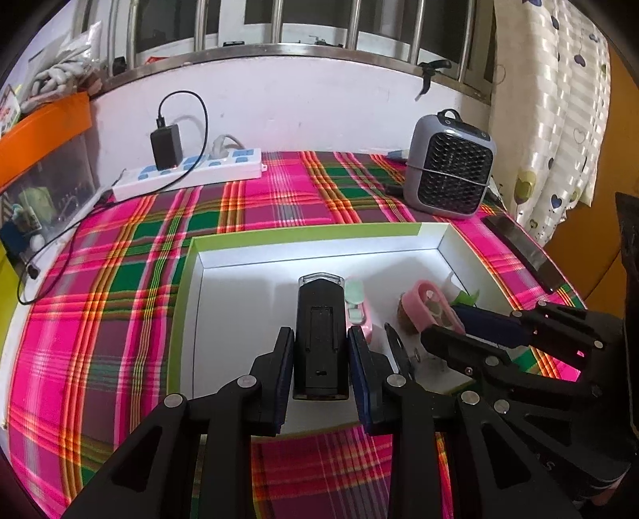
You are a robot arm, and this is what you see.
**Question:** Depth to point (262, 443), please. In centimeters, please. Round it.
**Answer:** 11 cm

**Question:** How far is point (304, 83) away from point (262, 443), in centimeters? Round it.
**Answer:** 48 cm

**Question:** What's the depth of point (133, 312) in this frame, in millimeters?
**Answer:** 158 mm

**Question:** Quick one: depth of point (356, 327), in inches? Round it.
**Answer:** 4 in

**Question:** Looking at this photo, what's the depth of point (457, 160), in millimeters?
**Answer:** 238 mm

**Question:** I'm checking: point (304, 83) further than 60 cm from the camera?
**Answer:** no

